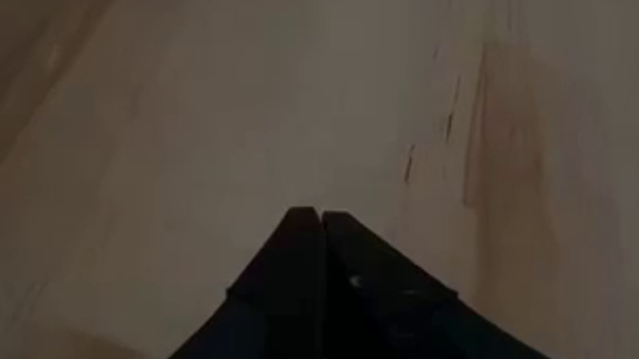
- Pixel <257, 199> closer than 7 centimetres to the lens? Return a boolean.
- false
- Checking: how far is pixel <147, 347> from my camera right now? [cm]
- 13.4 centimetres
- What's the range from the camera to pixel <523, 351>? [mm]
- 67 millimetres
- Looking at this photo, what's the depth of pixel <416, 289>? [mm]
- 79 millimetres
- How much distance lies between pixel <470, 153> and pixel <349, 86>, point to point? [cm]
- 3.9 centimetres
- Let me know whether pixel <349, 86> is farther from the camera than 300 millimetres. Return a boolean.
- false
